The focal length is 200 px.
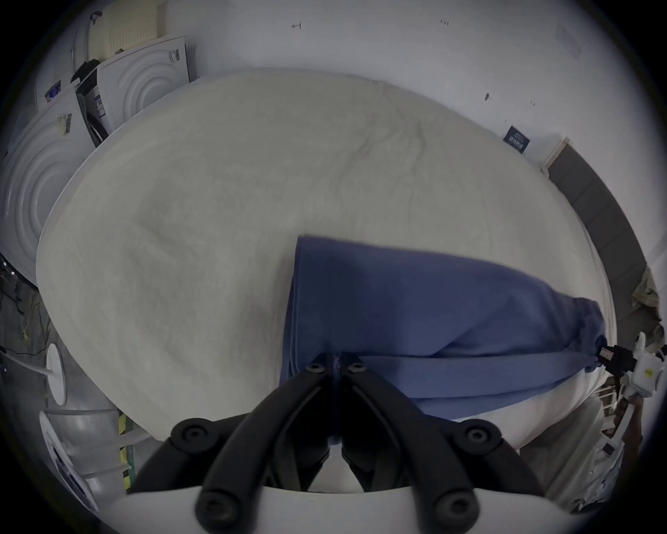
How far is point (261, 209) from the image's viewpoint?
16.8cm

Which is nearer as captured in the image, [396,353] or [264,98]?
[396,353]

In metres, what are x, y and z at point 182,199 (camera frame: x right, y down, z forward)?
(-0.160, -0.073, 0.161)

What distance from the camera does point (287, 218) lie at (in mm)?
167

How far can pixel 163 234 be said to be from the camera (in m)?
0.141

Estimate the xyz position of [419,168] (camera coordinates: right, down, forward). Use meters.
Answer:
(0.120, -0.140, 0.240)

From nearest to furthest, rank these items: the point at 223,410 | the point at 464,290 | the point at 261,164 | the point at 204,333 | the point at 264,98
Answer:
1. the point at 223,410
2. the point at 204,333
3. the point at 464,290
4. the point at 261,164
5. the point at 264,98

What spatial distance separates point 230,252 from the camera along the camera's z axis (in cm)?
14.5

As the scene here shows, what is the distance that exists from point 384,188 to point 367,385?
195mm

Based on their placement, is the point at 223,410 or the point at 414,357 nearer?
the point at 223,410

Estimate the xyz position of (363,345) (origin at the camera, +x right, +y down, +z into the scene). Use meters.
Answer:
(0.021, 0.054, 0.129)

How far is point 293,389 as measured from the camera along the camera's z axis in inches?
2.81

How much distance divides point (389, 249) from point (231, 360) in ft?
0.497

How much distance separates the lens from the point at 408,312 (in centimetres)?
14.3

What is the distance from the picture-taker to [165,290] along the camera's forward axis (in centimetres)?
12.1

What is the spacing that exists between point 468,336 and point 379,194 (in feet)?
0.552

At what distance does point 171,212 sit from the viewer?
15.2 cm

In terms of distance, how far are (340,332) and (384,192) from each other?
0.503ft

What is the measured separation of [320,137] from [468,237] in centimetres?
23.3

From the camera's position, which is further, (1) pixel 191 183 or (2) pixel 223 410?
(1) pixel 191 183

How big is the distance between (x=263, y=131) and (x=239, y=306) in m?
0.250

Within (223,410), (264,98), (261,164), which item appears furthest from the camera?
(264,98)

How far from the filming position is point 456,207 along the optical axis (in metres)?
0.218
